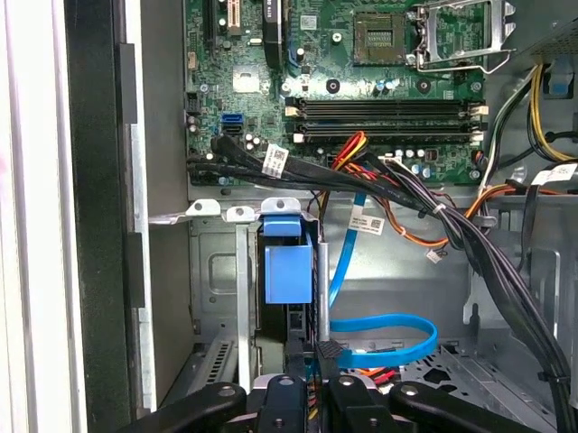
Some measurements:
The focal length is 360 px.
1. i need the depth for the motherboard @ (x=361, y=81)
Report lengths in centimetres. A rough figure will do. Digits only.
29
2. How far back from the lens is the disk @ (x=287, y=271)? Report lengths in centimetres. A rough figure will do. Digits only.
16
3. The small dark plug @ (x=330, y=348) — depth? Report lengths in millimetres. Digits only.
155
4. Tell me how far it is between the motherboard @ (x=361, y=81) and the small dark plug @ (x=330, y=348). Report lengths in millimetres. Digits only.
223
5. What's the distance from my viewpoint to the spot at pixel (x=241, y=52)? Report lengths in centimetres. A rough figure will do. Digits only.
29
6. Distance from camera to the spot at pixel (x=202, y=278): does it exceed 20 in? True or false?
False.
